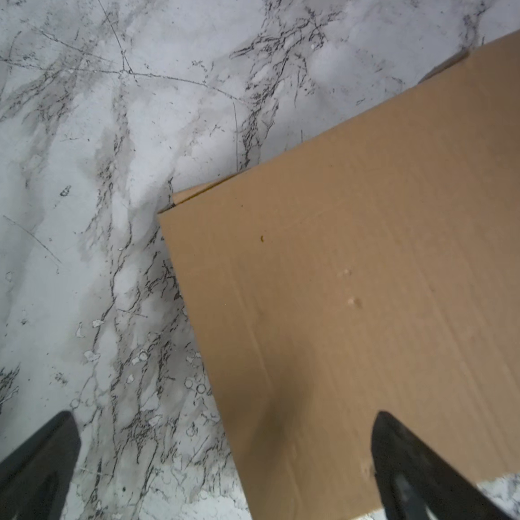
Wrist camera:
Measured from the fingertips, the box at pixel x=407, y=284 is 8.9 cm away.
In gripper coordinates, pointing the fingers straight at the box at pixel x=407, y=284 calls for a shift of 7.6 cm right and 2.3 cm up.
